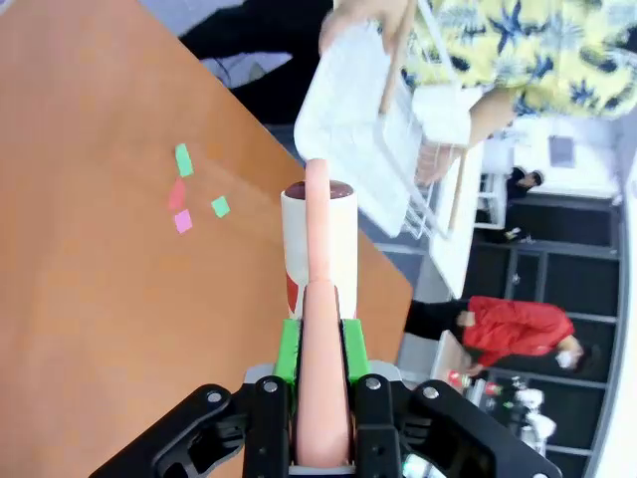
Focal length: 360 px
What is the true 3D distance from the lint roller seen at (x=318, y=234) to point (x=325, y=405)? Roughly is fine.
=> 0.08 metres
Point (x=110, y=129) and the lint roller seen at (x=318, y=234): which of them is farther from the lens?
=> point (x=110, y=129)
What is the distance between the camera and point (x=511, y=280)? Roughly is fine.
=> 4.68 metres
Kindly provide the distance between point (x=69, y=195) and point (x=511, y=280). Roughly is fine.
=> 5.36 metres
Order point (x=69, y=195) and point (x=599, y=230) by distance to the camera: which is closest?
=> point (x=69, y=195)
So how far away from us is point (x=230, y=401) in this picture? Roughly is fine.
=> 0.09 metres
